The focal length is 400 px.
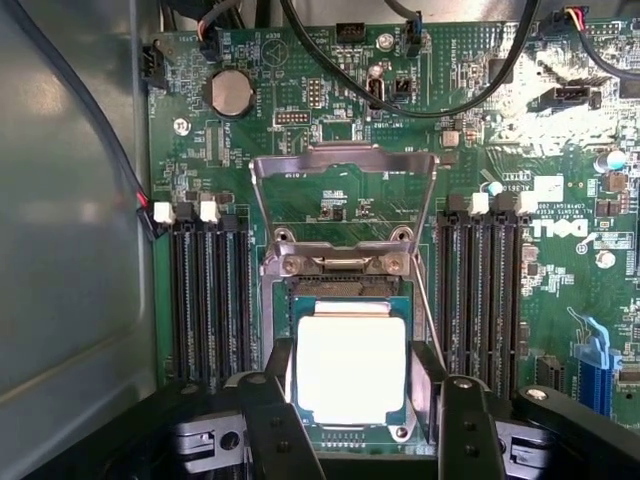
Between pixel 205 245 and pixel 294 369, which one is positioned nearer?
pixel 294 369

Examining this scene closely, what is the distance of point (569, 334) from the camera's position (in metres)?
0.184

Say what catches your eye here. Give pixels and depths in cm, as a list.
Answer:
- motherboard socket (345, 262): 17.9 cm
- cpu (351, 365): 14.0 cm

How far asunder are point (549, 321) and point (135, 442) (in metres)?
0.180

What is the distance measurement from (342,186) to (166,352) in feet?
0.386

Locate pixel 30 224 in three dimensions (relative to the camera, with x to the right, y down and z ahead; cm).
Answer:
(-8.7, -0.6, 11.7)

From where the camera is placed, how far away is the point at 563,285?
0.600 feet

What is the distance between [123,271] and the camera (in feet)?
0.555

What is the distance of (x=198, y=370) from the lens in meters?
0.191

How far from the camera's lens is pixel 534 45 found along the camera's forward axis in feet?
0.577

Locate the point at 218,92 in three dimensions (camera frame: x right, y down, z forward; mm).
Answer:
(-46, -69, 178)

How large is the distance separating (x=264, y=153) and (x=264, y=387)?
11.4cm

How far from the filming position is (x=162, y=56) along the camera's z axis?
183 mm

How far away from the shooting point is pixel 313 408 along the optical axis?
5.53 inches

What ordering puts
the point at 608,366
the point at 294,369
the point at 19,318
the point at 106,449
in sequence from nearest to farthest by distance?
1. the point at 106,449
2. the point at 19,318
3. the point at 294,369
4. the point at 608,366

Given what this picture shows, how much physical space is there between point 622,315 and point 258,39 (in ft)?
0.701

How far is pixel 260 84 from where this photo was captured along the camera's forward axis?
183 mm

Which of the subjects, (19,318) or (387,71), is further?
(387,71)
